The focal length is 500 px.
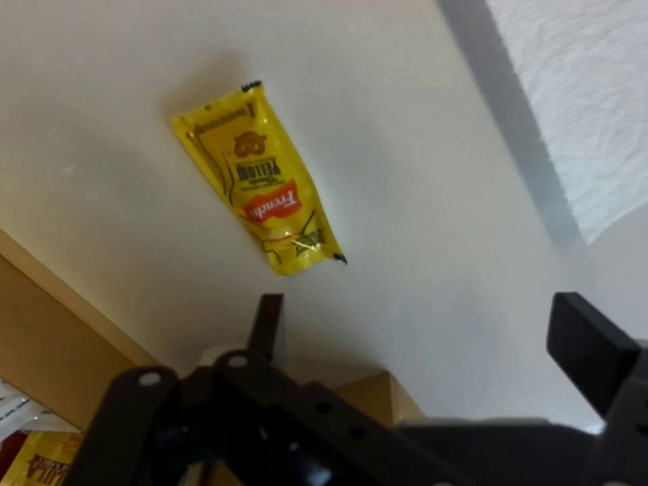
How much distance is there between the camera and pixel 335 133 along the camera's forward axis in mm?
174

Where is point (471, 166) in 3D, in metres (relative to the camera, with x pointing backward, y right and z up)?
(-0.180, 0.054, 0.028)

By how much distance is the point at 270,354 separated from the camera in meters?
0.125

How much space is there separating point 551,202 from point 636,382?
10.3 centimetres

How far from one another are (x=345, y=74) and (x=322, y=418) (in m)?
0.113

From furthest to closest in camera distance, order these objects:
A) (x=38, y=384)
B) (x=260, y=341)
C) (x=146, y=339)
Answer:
(x=146, y=339)
(x=38, y=384)
(x=260, y=341)

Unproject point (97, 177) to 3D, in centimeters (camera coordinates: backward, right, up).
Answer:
(-18.8, -8.6, 2.5)

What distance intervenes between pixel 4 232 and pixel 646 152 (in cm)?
24.7

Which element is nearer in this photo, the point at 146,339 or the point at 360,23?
the point at 360,23

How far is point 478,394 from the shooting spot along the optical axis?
0.856ft

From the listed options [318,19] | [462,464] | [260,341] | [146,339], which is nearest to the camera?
[462,464]

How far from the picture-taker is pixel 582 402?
262 mm

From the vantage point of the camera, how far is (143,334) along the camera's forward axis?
242 mm

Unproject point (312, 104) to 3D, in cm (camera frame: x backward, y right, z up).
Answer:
(-16.8, -0.4, 4.7)

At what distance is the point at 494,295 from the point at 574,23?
11.4cm

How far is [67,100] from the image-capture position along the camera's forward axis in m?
0.171

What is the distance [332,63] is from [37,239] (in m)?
0.143

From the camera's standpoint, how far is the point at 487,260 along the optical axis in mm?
206

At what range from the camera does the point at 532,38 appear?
5.85 inches

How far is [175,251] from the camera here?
0.686 feet

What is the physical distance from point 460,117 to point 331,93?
0.045 m

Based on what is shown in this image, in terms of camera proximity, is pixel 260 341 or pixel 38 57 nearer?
pixel 260 341
